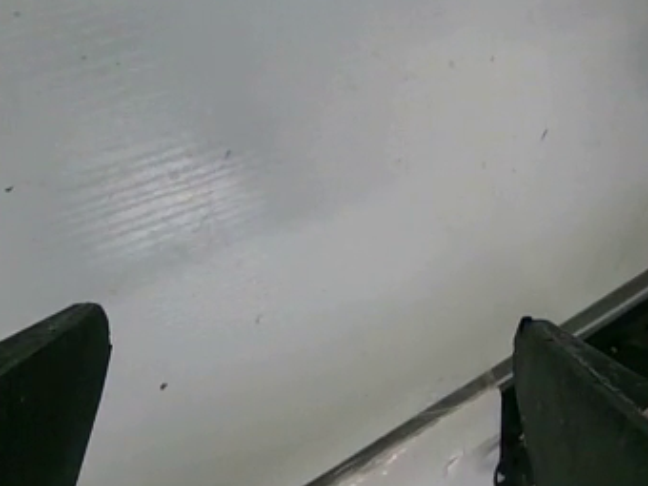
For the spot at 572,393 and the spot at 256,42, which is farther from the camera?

The spot at 256,42, it's more distant.

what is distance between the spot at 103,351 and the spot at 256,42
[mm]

Somewhere around 169 millimetres.

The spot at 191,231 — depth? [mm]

Roughly 302 millimetres from the viewpoint.

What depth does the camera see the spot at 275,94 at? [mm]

About 304 millimetres.

